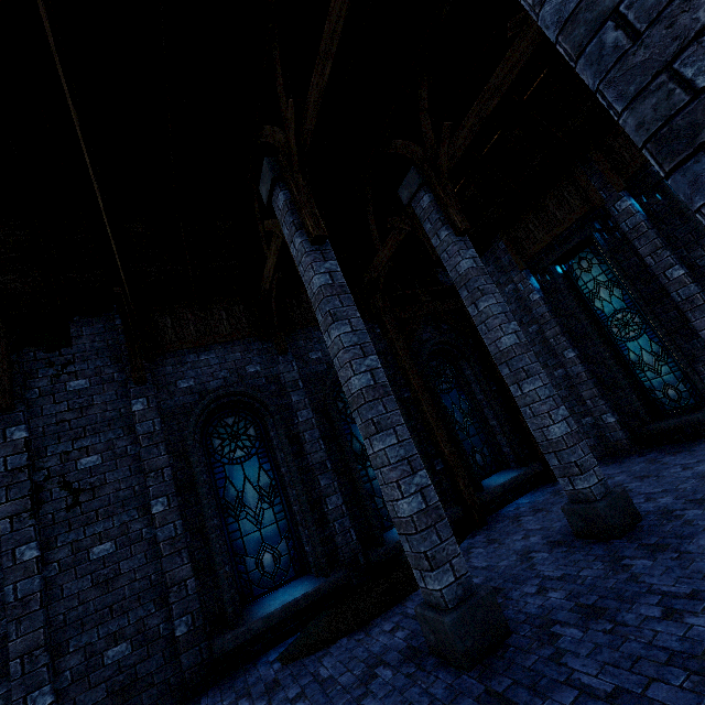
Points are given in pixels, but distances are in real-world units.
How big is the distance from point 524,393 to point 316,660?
5.17 meters

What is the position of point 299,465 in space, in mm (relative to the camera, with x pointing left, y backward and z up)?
(1147, -7570, -2425)

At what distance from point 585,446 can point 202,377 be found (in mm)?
7319

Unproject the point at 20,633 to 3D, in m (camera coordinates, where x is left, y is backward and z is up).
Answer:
(4.80, -5.09, -4.07)

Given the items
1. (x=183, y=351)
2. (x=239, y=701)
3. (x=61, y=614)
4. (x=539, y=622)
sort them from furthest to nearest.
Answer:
(x=183, y=351) > (x=61, y=614) > (x=239, y=701) > (x=539, y=622)

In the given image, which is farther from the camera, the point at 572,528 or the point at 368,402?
the point at 572,528

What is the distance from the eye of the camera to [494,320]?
6254 millimetres

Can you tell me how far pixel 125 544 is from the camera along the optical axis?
5.98 metres

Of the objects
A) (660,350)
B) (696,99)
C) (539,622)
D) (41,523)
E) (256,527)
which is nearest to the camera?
(696,99)

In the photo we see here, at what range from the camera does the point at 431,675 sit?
379 centimetres

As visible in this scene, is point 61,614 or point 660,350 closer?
point 61,614

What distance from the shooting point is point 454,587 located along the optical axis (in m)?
3.97

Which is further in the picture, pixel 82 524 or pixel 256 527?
pixel 256 527

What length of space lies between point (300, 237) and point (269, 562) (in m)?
6.18

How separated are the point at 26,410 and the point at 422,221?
8.21 m

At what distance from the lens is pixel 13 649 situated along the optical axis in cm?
501

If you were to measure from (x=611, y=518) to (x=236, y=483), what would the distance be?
6586mm

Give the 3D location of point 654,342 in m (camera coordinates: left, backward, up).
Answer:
(-7.41, -8.64, 0.26)

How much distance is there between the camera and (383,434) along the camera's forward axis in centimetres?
448

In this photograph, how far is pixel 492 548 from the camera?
6.62m

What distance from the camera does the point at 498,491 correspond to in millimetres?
8648

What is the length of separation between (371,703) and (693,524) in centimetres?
462

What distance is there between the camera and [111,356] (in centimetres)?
714
